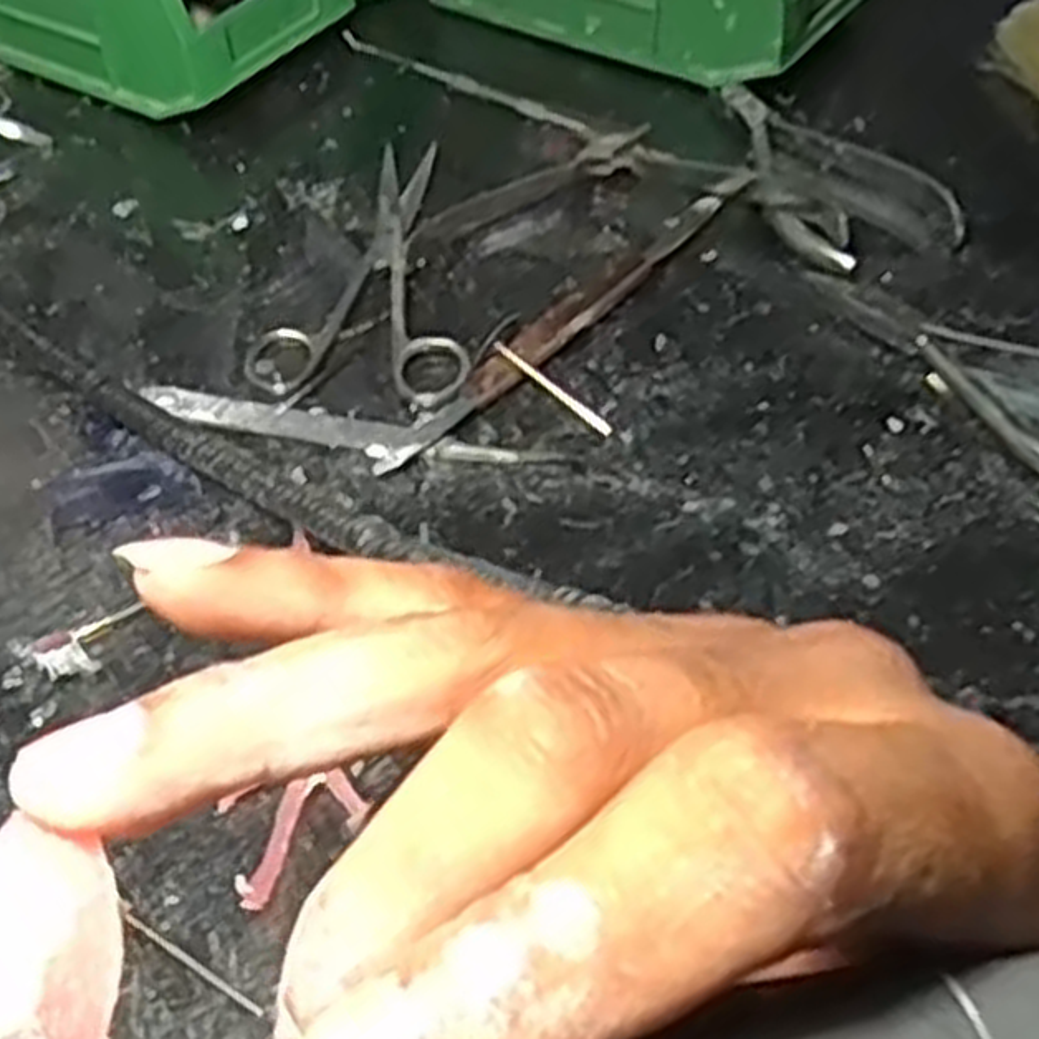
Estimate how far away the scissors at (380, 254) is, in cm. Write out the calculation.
Edges: (434, 142), (264, 393)
Physical size across the line of sight ~ 10.6 cm
Size in pixels = sqrt((434 - 264)**2 + (393 - 142)**2) = 303 px
Focal length ~ 1270 px
Distance = focal length * physical size / size in pixels = 1270 * 10.6 / 303 = 44.4 cm
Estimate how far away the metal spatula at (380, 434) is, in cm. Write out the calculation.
Edges: (145, 386), (559, 462)
Physical size across the line of sight ~ 13.0 cm
Size in pixels = sqrt((559 - 145)**2 + (462 - 386)**2) = 421 px
Distance = focal length * physical size / size in pixels = 1270 * 13.0 / 421 = 39.2 cm
